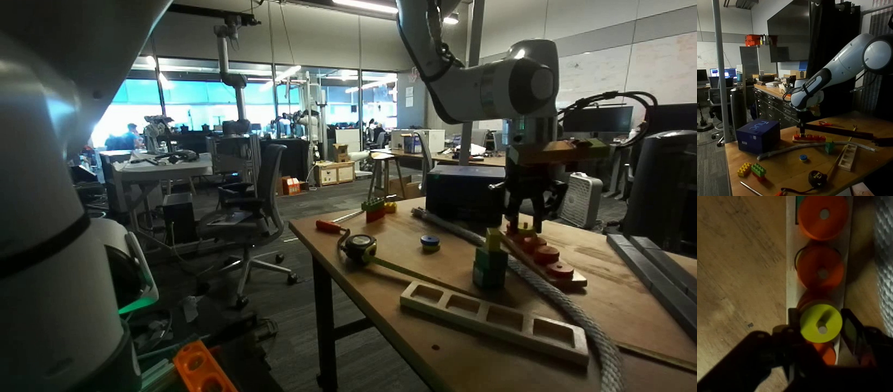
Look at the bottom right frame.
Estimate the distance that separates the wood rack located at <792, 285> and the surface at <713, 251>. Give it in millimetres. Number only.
82
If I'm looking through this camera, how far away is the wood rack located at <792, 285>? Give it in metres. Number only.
0.190
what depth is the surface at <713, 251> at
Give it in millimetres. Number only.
187
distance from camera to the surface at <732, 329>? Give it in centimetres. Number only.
21.4
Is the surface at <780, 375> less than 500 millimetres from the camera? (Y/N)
Y.
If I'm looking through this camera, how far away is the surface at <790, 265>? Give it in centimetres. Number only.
18.4
